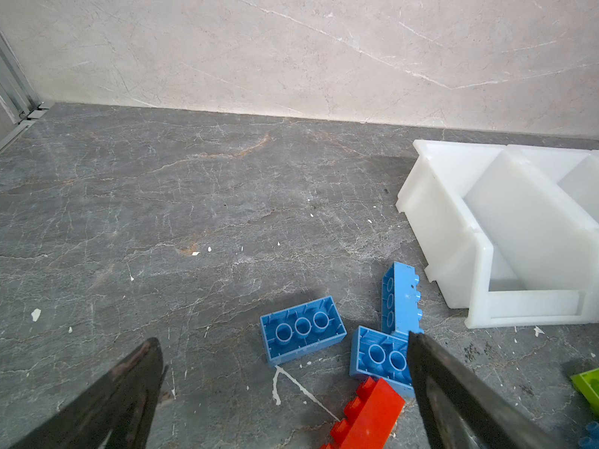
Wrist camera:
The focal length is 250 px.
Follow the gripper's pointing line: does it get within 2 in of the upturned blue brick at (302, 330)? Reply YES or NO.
NO

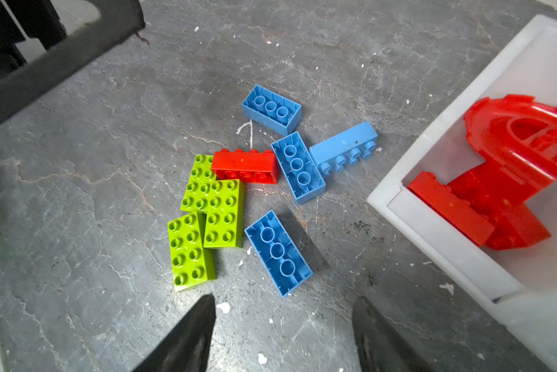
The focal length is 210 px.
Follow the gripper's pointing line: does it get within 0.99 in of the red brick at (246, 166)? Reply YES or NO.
NO

